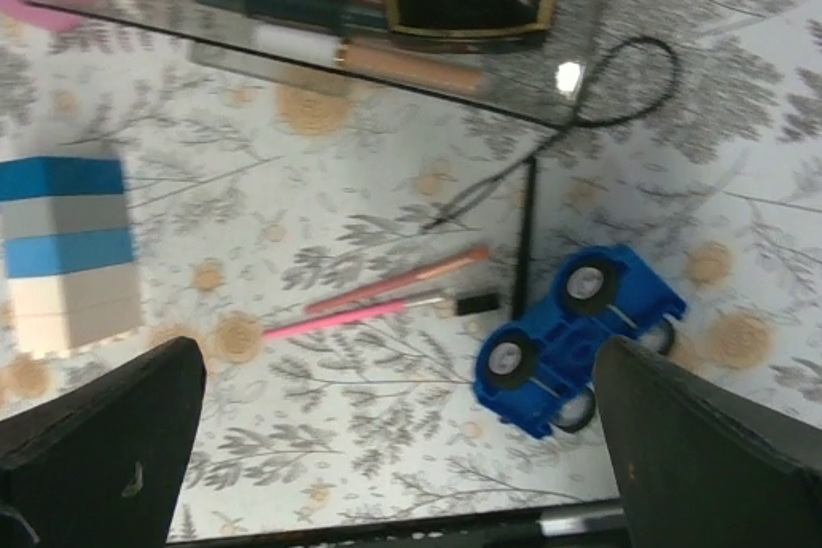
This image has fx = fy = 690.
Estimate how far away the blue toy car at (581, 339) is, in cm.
30.9
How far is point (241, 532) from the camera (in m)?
0.402
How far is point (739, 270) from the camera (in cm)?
32.1
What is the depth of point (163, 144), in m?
0.385
